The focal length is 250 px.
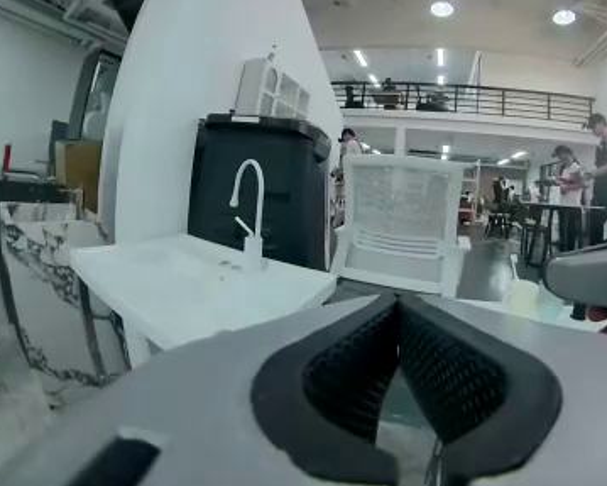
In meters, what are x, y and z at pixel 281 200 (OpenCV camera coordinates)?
(-0.095, -0.173, 1.099)

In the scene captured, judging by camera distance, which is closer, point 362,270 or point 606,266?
point 606,266

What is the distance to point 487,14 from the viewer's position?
3135mm

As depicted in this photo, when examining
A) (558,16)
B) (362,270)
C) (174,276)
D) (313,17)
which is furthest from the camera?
(313,17)

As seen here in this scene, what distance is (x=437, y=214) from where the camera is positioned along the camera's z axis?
0.82 m

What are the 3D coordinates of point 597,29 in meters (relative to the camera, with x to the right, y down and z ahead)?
(6.211, -4.380, 1.732)

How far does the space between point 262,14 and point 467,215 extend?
5283 mm

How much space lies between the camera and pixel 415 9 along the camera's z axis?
3.88 meters

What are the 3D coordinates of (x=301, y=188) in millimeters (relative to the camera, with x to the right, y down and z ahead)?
(-13, -226, 1098)

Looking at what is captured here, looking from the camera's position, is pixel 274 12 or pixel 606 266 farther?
pixel 274 12

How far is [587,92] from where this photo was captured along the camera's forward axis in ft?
9.09

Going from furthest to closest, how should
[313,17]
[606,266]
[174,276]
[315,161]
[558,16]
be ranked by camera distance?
[313,17], [558,16], [315,161], [174,276], [606,266]

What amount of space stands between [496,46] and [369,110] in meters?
3.56

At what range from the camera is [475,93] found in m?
4.31

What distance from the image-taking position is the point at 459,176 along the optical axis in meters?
0.71

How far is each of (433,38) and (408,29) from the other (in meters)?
0.66

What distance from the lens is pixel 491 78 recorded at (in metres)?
4.02

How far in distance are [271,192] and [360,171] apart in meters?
0.40

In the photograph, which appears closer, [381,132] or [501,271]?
[501,271]

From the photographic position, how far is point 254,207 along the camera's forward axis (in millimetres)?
1109

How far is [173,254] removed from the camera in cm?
92.6

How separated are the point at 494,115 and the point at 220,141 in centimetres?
594.2

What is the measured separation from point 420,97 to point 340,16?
2.94 meters
